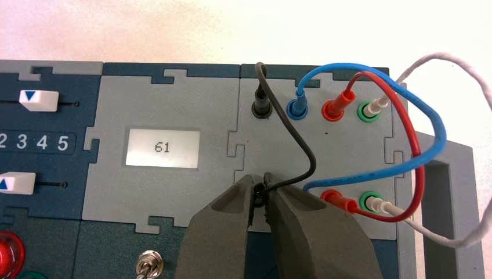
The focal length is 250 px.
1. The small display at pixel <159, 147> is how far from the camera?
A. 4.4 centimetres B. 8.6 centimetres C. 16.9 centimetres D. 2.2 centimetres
C. 16.9 centimetres
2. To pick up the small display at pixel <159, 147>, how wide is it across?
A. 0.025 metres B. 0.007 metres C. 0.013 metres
A. 0.025 metres
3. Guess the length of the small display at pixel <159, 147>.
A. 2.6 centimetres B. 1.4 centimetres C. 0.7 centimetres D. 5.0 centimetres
D. 5.0 centimetres
